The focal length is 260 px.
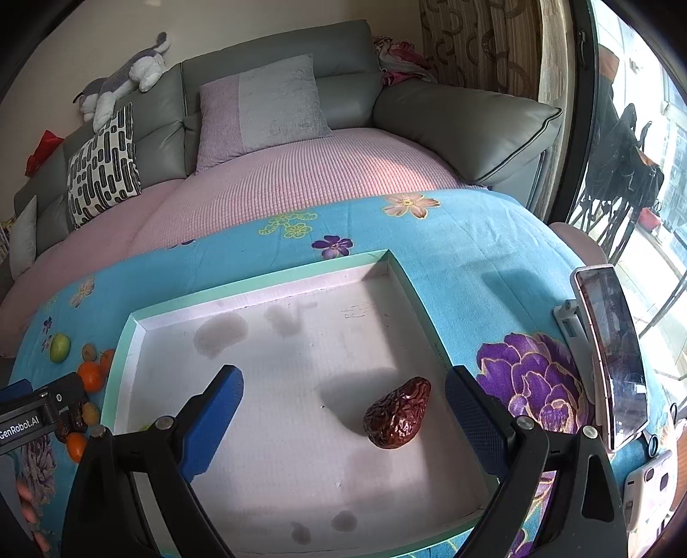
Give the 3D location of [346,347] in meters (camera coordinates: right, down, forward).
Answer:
(0.004, 0.042, 0.212)

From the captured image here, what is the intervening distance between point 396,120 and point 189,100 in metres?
0.822

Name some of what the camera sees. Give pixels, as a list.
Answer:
- white stand [575, 334]

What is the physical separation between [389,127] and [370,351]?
0.744 meters

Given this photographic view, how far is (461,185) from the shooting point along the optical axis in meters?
0.441

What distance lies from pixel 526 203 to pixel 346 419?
0.611 meters

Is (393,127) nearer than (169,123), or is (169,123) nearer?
(393,127)

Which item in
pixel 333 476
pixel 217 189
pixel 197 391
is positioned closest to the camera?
pixel 333 476

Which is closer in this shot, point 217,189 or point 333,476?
point 333,476

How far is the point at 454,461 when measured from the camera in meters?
0.139

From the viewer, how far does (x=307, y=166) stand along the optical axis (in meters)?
0.475

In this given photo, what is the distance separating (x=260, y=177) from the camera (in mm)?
478

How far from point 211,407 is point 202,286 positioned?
0.247m

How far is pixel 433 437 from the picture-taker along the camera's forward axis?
0.505 ft

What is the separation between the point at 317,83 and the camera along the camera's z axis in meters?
0.709

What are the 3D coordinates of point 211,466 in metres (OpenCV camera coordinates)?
(-0.099, 0.129, 0.149)

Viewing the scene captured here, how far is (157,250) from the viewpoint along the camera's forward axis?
368 mm

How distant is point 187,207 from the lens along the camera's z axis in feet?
1.503
